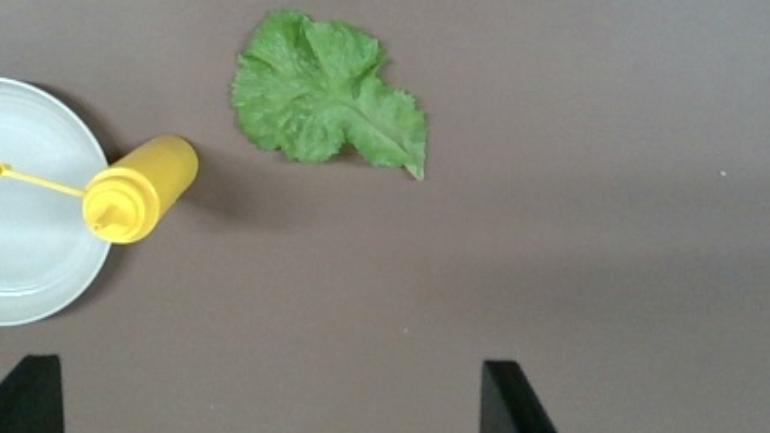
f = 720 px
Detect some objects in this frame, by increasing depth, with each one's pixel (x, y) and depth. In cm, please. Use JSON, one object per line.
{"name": "yellow squeeze bottle", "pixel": [123, 202], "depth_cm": 42.1}
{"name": "green lettuce leaf", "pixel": [308, 89], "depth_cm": 55.1}

